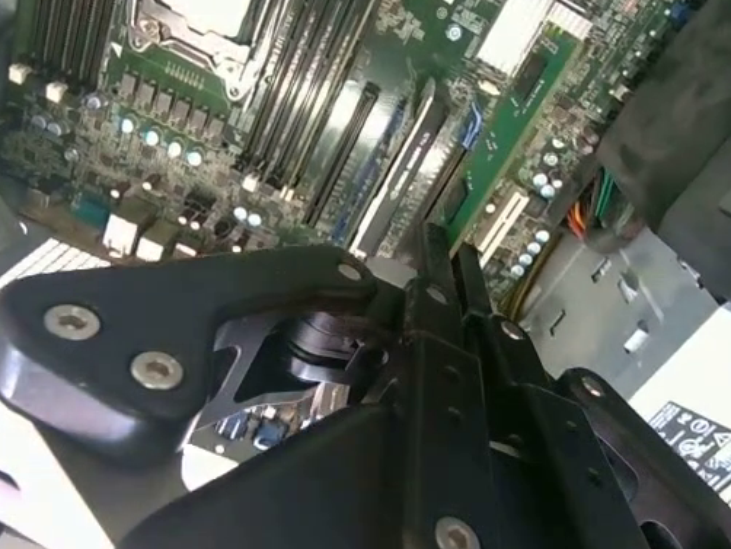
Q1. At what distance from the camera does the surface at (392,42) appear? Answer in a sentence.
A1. Measured from the camera, the surface at (392,42) is 306mm away.

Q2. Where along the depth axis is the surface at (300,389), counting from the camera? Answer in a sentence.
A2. In this image, the depth of the surface at (300,389) is roughly 111mm.

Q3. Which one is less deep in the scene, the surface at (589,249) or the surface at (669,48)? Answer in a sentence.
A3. Between the surface at (589,249) and the surface at (669,48), the lens is nearest to the surface at (669,48).

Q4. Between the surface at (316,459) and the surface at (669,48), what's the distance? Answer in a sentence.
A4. The direct distance between the surface at (316,459) and the surface at (669,48) works out to 278mm.

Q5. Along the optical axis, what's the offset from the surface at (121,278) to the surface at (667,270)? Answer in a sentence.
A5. The camera's distance to the surface at (667,270) is greater than its distance to the surface at (121,278) by 152mm.

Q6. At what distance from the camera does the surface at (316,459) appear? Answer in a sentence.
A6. Measured from the camera, the surface at (316,459) is 76mm away.

